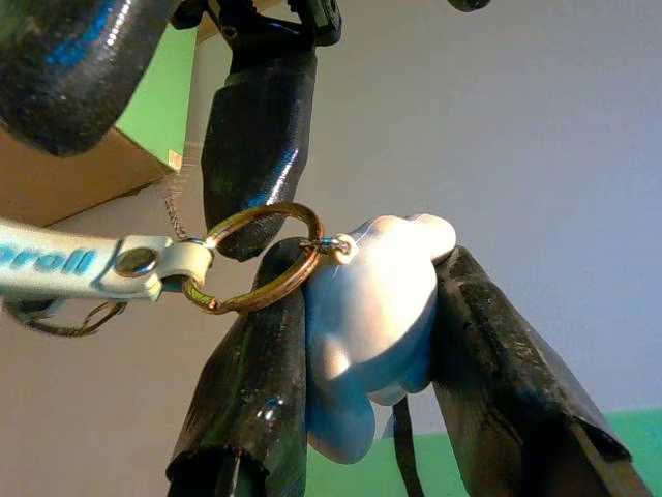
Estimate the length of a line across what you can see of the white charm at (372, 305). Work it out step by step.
True size ≈ 4.8 cm
Opposite edges: (343, 463), (389, 217)
Size in the image = √((389 − 343)² + (463 − 217)²) = 250 px
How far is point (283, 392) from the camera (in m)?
0.061
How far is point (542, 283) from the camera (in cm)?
40.8
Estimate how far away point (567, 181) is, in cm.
43.6
